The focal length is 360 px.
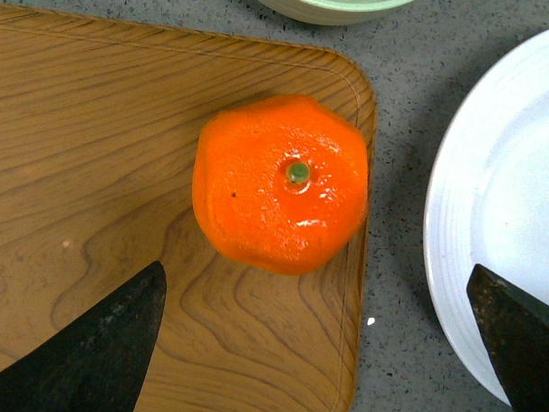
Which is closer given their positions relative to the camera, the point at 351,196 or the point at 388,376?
the point at 351,196

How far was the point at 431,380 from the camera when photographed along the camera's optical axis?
0.210 m

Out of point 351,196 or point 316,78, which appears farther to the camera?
point 316,78

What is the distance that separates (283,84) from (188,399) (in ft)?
0.556

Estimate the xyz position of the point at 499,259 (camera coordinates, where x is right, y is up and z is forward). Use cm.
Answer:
(13.3, -3.2, 20.9)

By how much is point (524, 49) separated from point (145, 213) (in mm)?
208

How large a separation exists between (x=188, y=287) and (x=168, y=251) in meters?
0.021

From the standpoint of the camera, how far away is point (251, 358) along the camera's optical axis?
190mm

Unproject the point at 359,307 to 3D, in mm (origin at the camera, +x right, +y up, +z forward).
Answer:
(47, -56, 198)

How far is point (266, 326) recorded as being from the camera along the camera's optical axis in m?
0.191

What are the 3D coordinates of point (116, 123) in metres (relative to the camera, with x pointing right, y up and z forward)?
(-0.077, 0.040, 0.176)

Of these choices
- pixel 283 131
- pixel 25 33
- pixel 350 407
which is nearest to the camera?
pixel 283 131

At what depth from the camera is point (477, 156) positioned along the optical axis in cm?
18.4

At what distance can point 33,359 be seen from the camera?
6.5 cm

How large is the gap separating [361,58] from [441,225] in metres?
0.103

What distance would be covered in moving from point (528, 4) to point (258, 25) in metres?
0.169

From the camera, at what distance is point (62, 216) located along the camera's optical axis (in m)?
0.175

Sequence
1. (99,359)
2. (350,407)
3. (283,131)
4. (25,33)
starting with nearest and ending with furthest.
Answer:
(99,359) < (283,131) < (25,33) < (350,407)

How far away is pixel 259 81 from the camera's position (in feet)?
0.605

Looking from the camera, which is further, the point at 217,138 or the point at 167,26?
the point at 167,26

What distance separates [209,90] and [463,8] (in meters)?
0.161

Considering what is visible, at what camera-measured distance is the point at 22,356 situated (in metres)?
0.174

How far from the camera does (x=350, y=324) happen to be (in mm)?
197
